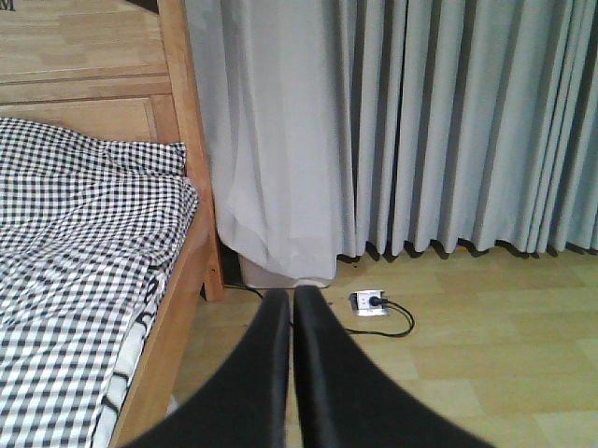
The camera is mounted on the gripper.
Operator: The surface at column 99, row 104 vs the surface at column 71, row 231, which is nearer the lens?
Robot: Looks like the surface at column 71, row 231.
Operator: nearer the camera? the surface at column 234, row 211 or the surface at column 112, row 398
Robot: The surface at column 112, row 398 is closer to the camera.
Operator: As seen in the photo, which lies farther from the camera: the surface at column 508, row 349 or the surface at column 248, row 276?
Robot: The surface at column 248, row 276 is more distant.
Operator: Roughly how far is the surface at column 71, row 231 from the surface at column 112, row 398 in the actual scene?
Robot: roughly 0.51 m
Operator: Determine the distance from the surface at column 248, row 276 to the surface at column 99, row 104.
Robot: My estimate is 0.75 m.
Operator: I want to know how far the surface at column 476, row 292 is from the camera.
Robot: About 1.56 m from the camera.
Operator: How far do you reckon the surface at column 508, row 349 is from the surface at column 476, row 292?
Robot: Straight line: 0.26 m.
